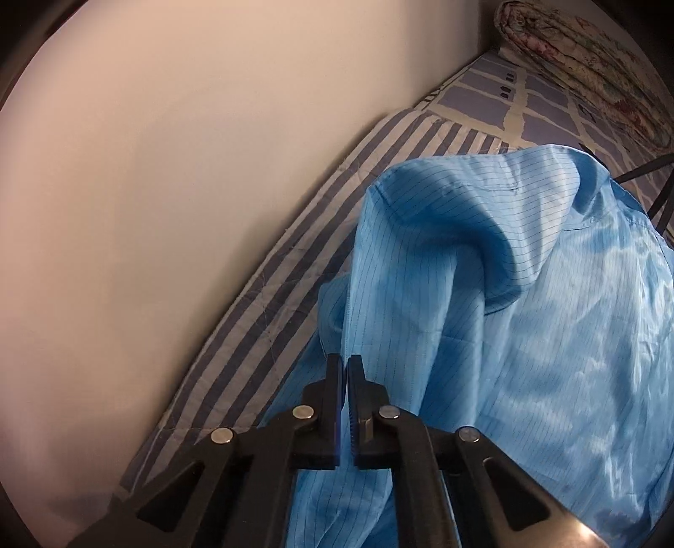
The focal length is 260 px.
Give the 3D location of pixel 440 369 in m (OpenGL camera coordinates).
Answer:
(0.071, -0.055, -0.160)

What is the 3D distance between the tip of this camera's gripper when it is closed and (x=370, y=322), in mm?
35

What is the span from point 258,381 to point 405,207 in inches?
6.70

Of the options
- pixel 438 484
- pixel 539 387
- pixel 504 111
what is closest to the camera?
pixel 438 484

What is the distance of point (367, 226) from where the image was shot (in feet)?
0.514

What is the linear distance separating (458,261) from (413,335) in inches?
2.67

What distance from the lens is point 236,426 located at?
0.588 ft

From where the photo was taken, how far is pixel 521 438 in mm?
135

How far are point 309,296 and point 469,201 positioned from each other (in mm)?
140

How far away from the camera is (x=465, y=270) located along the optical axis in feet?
0.570

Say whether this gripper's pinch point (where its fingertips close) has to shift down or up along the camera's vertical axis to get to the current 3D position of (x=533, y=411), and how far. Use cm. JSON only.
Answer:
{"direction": "down", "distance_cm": 6.1}

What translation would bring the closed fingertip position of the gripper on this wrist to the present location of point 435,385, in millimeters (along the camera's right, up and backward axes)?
(67, -30, -29)

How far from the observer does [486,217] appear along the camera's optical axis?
0.156m

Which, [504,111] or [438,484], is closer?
[438,484]

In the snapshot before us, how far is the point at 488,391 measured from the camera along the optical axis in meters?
0.157

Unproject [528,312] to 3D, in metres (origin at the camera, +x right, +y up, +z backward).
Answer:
(0.165, -0.021, -0.175)

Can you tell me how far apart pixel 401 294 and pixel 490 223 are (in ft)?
0.280

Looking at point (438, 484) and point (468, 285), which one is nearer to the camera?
point (438, 484)

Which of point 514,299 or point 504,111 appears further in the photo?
point 504,111

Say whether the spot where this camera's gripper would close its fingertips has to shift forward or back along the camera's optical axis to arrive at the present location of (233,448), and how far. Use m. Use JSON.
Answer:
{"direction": "back", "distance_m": 0.071}

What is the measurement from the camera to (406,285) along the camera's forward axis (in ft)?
0.545

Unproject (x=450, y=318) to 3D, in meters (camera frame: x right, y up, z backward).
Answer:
(0.080, -0.021, -0.168)

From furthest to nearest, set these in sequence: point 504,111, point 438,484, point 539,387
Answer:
point 504,111 > point 539,387 > point 438,484

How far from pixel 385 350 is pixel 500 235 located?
11.8cm

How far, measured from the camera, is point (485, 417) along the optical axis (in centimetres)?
14.9

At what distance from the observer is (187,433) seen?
0.184 metres

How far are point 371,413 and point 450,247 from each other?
141mm
